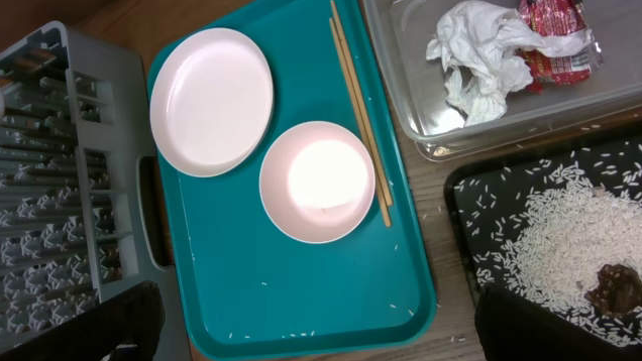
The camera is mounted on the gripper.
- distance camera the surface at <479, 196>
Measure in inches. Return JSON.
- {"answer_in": 12.3}
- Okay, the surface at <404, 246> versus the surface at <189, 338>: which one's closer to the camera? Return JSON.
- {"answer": "surface at <404, 246>"}
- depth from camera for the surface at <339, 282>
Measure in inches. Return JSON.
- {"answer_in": 14.0}
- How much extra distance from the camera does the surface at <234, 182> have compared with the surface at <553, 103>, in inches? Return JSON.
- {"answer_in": 4.6}
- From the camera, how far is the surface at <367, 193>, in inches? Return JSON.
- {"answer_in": 13.5}
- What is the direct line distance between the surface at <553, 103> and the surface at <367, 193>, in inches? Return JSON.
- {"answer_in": 7.4}
